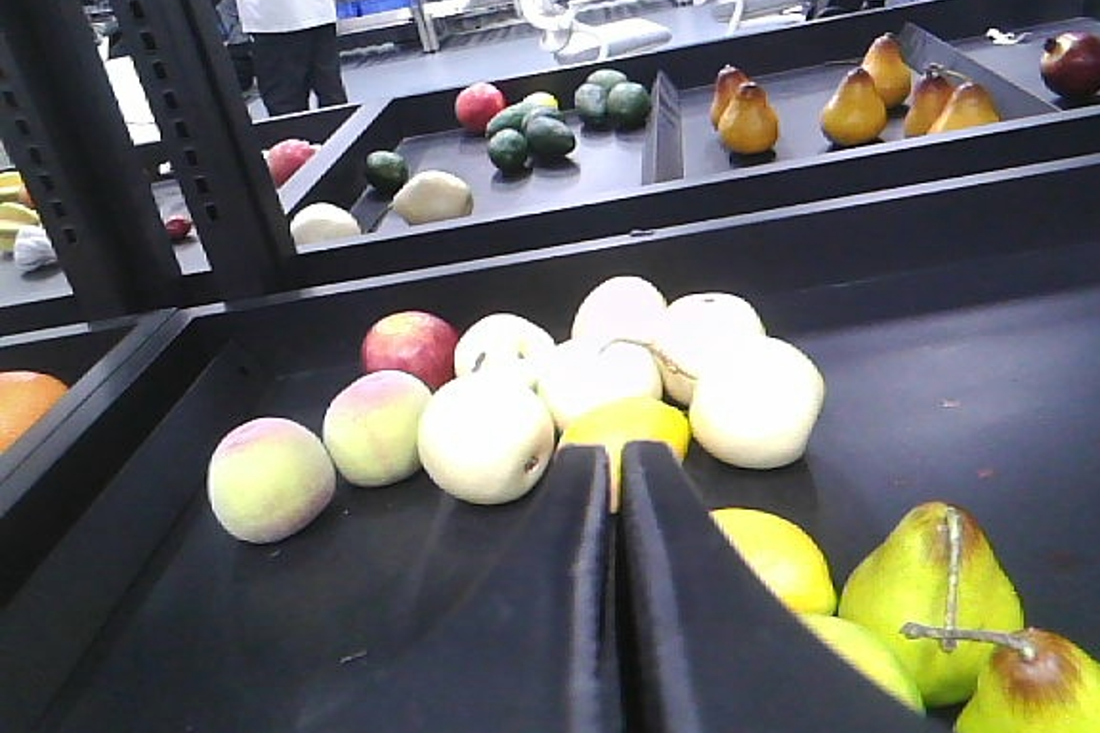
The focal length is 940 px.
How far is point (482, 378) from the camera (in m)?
0.611
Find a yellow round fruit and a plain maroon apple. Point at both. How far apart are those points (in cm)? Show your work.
Yellow round fruit: at (783, 554), depth ≈ 44.0 cm
Plain maroon apple: at (482, 100), depth ≈ 149.7 cm
Difference in the image plane ≈ 49.6 cm
Depth difference = 149.7 − 44.0 = 105.7 cm
Distance = √(difference in the image plane² + depth difference²) = √(49.6² + 105.7²) = 116.8 cm
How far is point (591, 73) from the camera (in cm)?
154.8
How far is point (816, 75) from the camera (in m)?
1.482
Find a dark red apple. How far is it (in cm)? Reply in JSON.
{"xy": [1076, 62], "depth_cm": 109.4}
